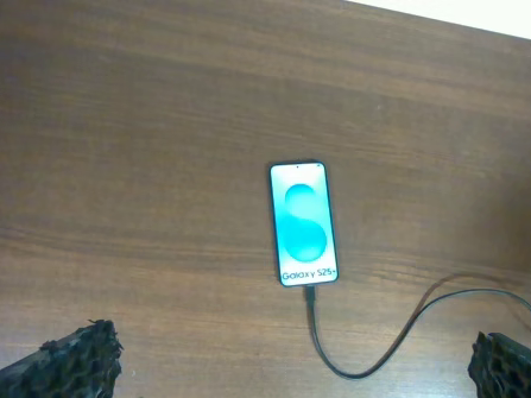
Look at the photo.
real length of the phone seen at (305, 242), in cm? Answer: Around 16.0 cm
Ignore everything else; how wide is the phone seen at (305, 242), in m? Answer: Around 0.077 m
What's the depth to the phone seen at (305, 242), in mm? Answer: Around 496 mm
